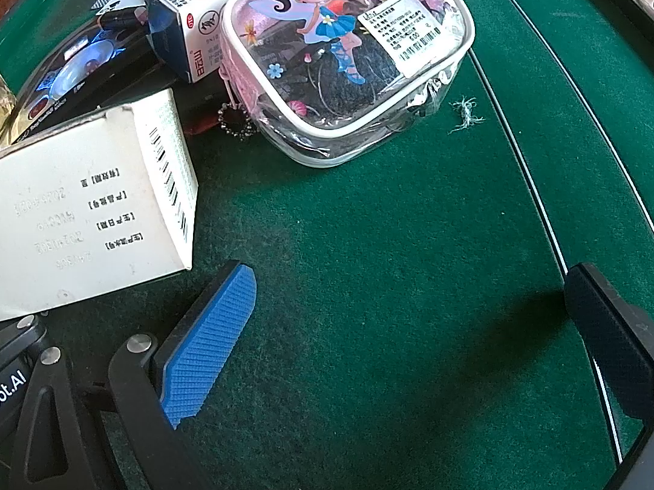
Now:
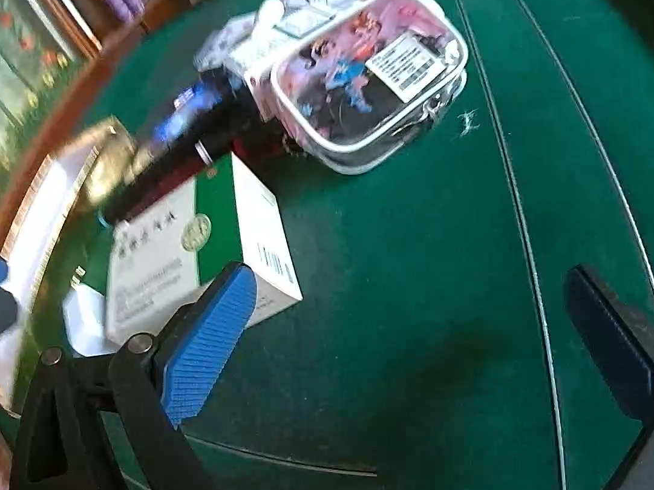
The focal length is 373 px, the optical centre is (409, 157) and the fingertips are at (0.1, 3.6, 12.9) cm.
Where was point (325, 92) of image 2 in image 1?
[303, 49]
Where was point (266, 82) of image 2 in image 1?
[209, 24]
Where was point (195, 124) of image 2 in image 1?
[86, 80]
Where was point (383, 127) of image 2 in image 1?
[380, 107]
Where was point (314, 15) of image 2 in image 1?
out of view
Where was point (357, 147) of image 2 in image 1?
[342, 131]
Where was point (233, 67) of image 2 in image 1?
out of view
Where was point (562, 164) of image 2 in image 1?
[581, 170]
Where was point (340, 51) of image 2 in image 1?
out of view
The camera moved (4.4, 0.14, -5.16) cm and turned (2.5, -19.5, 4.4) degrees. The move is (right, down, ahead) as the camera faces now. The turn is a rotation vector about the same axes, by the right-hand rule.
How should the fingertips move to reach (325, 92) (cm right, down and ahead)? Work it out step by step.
In image 1: (303, 49)
Lens distortion: small
With the camera's turn undone = (303, 49) rotated by (-2.5, 19.5, -4.4) degrees = (426, 74)
Shift in x = 426 - 325 = 101 px
Pixels from centre = 426 - 409 = 17 px
Depth = (focal length * move right - pixels from centre * move ahead) / shift = (373 * 4.4 - 17 * (-5.16)) / 101 = (1641.2 - (-87.72)) / 101 = 1728.92 / 101 = 17.1 cm
Right of the camera ≈ -4.0 cm
Down from the camera ≈ -3.0 cm
Offset = (right, down, depth) - fingertips = (-4.0, -3.0, 17.1) - (0.1, 3.6, 12.9) = (-4.1, -6.6, 4.2) cm
If I closed now, would that point be between the fingertips? no
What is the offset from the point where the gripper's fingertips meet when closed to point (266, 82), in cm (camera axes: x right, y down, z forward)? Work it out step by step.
In image 1: (209, 24)
Lens distortion: too large to triangulate
Depth ≈ 19.2 cm
Right of the camera ≈ -7.9 cm
Down from the camera ≈ -4.1 cm
Offset = (right, down, depth) - fingertips = (-7.9, -4.1, 19.2) - (0.1, 3.6, 12.9) = (-8.0, -7.7, 6.3) cm
If I closed now, would that point be between the fingertips? no
